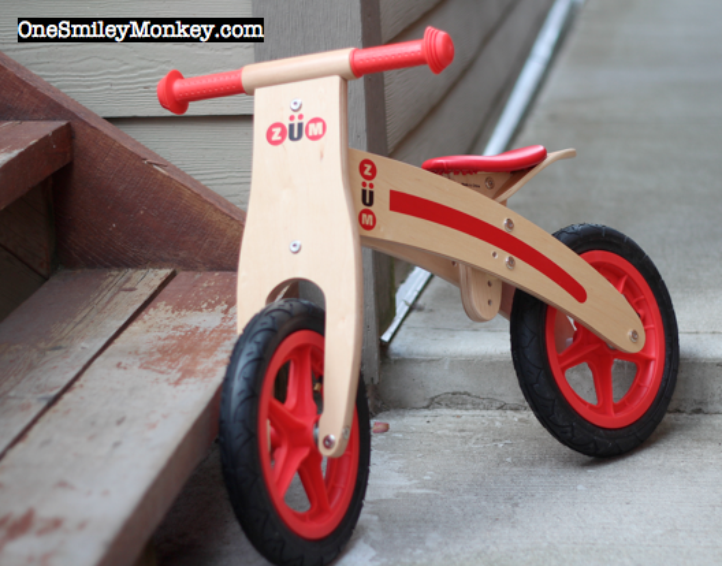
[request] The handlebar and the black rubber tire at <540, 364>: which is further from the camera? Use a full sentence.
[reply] Between the handlebar and the black rubber tire at <540, 364>, the one lying at greater depth is the black rubber tire.
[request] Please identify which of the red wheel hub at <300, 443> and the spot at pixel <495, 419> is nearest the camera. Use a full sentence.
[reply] In this photo, of the red wheel hub at <300, 443> and the spot at pixel <495, 419>, the one closer to the camera is the red wheel hub at <300, 443>.
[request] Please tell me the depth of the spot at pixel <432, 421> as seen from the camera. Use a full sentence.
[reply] From the look of it, the spot at pixel <432, 421> is 5 feet from the camera.
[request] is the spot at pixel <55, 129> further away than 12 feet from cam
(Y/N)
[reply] N
